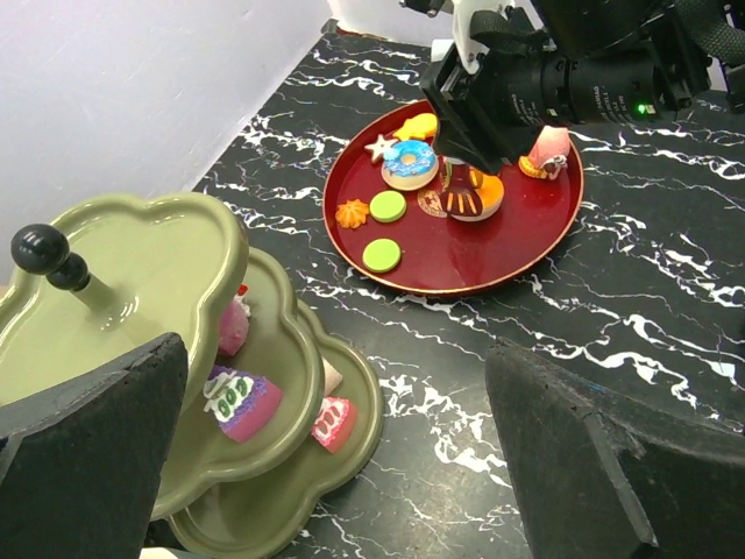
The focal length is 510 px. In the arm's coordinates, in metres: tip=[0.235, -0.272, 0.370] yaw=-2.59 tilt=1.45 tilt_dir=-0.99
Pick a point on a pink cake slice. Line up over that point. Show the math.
Pink cake slice: pixel (243, 396)
Going straight down, the gripper lands at: (436, 516)
Offset right in the image ~ -0.119 m
Offset up in the image ~ 0.063 m
Image right, in the arm's axes = (cos(yaw), sin(yaw)) = (cos(-2.59), sin(-2.59)) = (-0.852, -0.524)
Image up, in the arm's axes = (-sin(yaw), cos(yaw)) = (0.524, -0.852)
Move = offset right * image right + offset up * image up = -0.119 * (-0.852, -0.524) + 0.063 * (0.524, -0.852) = (0.134, 0.009) m
Target = tip + move = (0.235, -0.272) + (0.134, 0.009) = (0.369, -0.263) m
Length of the move = sqrt(0.134**2 + 0.009**2) = 0.134 m
Already lined up (within 0.02 m)? 0.134 >= 0.02, so no
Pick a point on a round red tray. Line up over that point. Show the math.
Round red tray: pixel (462, 256)
Going straight down, the gripper lands at: (436, 516)
Offset right in the image ~ 0.056 m
Offset up in the image ~ 0.263 m
Image right, in the arm's axes = (cos(yaw), sin(yaw)) = (cos(-2.59), sin(-2.59)) = (-0.852, -0.524)
Image up, in the arm's axes = (-sin(yaw), cos(yaw)) = (0.524, -0.852)
Move = offset right * image right + offset up * image up = 0.056 * (-0.852, -0.524) + 0.263 * (0.524, -0.852) = (0.090, -0.253) m
Target = tip + move = (0.235, -0.272) + (0.090, -0.253) = (0.325, -0.525) m
Length of the move = sqrt(0.090**2 + (-0.253)**2) = 0.269 m
Already lined up (within 0.02 m)? 0.269 >= 0.02, so no
